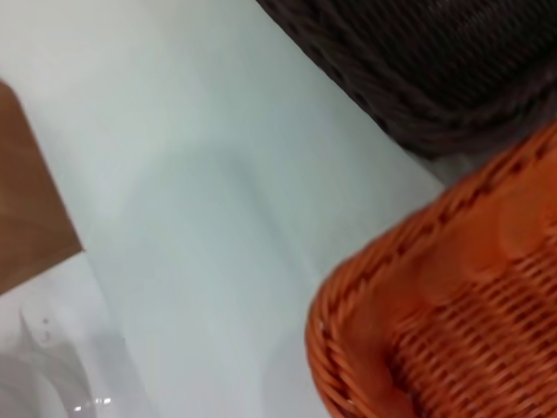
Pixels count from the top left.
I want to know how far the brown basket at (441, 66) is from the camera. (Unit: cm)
32.9cm
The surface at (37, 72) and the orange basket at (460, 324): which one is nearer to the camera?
the orange basket at (460, 324)
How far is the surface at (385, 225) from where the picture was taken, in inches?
12.4in
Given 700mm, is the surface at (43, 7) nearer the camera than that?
yep
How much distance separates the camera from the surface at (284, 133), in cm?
33.4cm
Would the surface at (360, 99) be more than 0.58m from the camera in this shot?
nope
